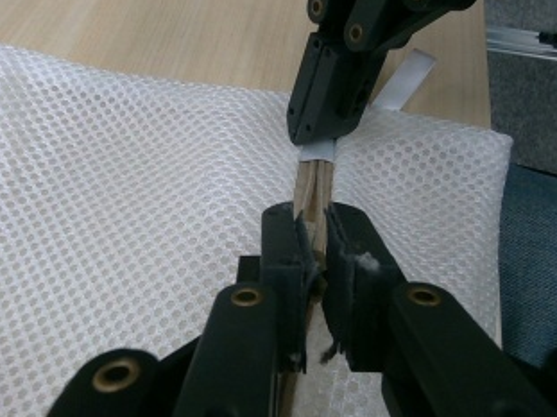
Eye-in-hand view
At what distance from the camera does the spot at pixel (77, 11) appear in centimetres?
19.3cm.
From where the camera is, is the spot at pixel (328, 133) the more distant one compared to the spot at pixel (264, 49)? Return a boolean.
False
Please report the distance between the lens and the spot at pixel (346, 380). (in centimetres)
10.2cm.
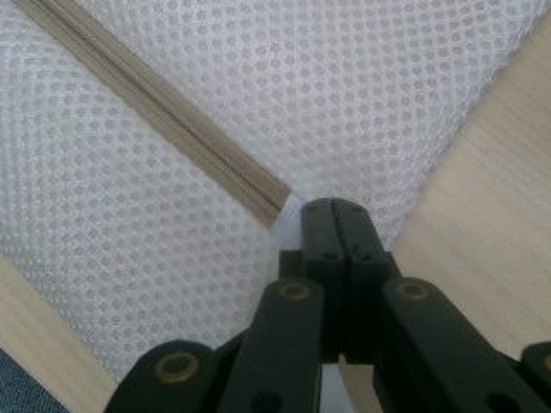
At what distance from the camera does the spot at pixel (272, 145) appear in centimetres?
9.6cm.
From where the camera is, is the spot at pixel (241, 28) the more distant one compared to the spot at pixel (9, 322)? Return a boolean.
False
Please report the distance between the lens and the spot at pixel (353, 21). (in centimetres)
9.9cm.
